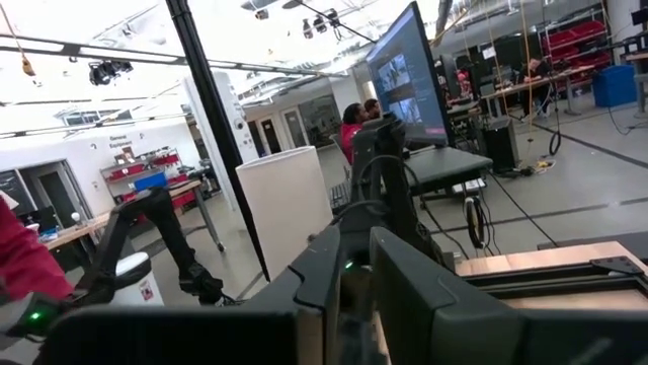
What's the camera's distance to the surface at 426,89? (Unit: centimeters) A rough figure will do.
About 101 centimeters.
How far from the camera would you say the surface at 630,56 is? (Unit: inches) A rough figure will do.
It's 181 inches away.
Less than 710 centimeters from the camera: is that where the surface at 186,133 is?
Yes.
